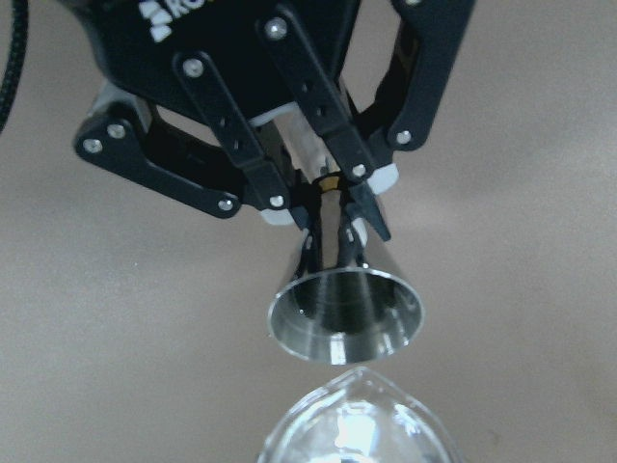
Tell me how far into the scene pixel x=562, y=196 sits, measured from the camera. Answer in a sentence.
From the lens, pixel x=562, y=196 is about 28 centimeters away.
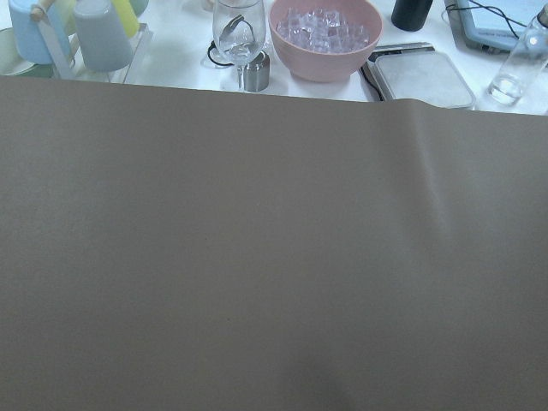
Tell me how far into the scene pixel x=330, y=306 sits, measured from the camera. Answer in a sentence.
From the lens, pixel x=330, y=306 is about 40 centimeters away.
